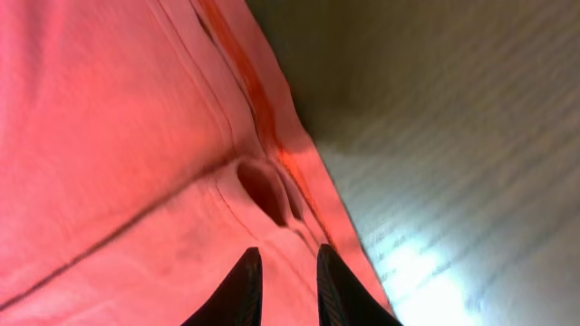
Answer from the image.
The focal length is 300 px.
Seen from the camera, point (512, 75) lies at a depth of 0.112 meters.
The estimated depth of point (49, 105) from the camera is 0.157 meters.
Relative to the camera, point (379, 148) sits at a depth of 0.129 meters.
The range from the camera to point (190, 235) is 0.160 meters.
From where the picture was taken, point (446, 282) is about 0.138 meters away.
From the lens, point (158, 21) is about 0.134 meters away.
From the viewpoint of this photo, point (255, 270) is 0.078 meters away.
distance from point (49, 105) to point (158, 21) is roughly 0.080 meters
